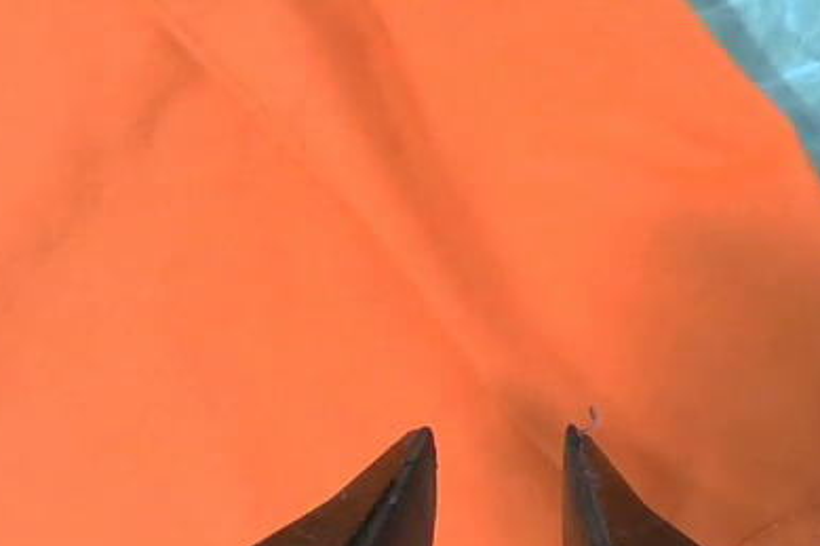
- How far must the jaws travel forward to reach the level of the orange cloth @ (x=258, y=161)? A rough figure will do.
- 5 centimetres
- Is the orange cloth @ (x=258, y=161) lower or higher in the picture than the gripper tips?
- higher
